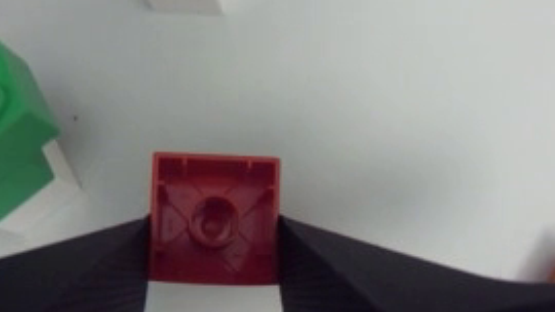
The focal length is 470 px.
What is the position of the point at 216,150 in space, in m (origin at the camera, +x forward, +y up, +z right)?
(0.162, 0.002, -0.021)

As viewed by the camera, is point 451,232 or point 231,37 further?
point 231,37

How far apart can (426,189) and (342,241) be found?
72 mm

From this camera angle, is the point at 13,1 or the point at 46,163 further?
the point at 13,1

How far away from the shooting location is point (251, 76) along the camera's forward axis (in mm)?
169

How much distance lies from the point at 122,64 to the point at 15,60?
5.6 centimetres

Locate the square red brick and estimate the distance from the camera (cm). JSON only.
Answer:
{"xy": [212, 206], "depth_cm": 11.5}

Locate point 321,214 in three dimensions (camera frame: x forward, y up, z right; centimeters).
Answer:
(15.1, -1.9, 1.4)

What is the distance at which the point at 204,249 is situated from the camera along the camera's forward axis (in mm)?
113

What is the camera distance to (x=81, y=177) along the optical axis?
16.4cm

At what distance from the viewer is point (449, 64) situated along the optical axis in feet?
0.529

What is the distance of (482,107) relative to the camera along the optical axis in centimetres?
15.5

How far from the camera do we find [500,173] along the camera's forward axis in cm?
14.8

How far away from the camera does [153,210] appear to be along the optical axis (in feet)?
0.362

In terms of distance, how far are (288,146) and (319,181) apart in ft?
0.053

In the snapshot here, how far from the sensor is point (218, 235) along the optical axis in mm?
114

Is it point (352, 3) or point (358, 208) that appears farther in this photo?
point (352, 3)

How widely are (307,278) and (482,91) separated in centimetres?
10.9
